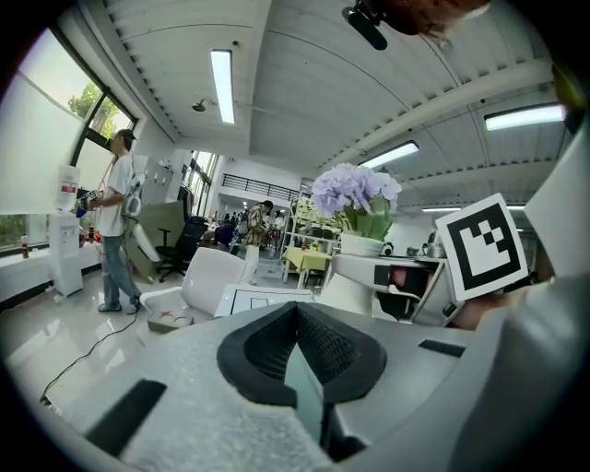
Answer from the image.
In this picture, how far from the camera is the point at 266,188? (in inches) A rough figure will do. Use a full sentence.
The camera sees the point at 266,188 at a depth of 178 in.
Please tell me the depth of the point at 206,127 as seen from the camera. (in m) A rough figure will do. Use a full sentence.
In this image, the depth of the point at 206,127 is roughly 2.17 m.
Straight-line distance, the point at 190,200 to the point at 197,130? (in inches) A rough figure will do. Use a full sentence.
Going straight from the point at 190,200 to the point at 197,130 covers 70 in.
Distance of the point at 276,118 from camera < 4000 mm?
yes
